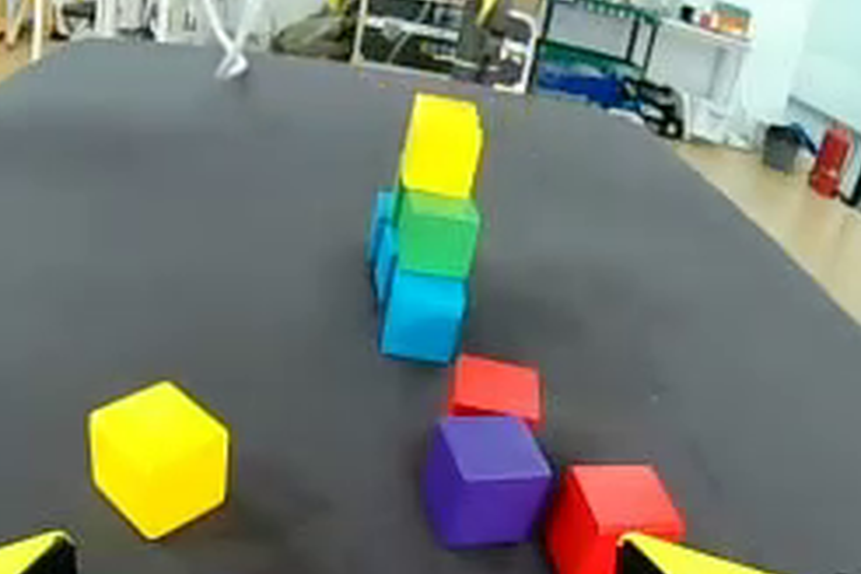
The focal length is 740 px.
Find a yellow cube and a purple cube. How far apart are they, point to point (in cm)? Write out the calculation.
Yellow cube: pixel (159, 449), depth ≈ 19.6 cm
Purple cube: pixel (484, 467), depth ≈ 21.4 cm
Difference across the image ≈ 9.3 cm
Depth difference = 21.4 - 19.6 = 1.8 cm
Total distance = √(difference across the image² + depth difference²) = √(9.3² + 1.8²) = 9.5 cm
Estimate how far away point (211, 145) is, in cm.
51.4
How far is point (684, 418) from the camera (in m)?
0.31
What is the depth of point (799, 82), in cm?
460.6
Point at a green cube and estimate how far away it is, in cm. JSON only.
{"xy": [439, 225], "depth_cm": 30.8}
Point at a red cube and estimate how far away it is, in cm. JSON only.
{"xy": [610, 502], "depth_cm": 20.8}
